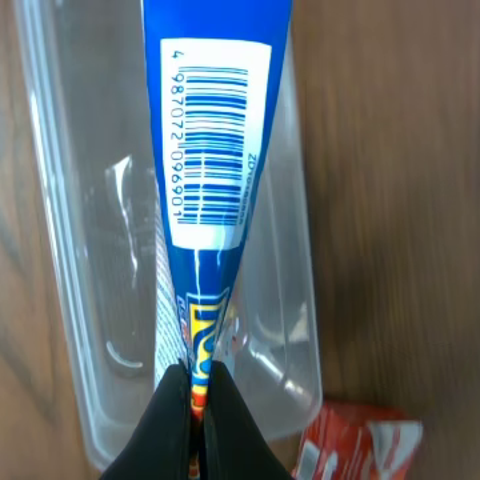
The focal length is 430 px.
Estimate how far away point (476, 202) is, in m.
0.376
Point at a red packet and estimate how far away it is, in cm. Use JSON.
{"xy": [362, 439], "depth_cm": 32.3}
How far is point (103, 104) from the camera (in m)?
0.300
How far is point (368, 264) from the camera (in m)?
0.357
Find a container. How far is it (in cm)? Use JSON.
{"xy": [80, 34], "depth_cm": 29.3}
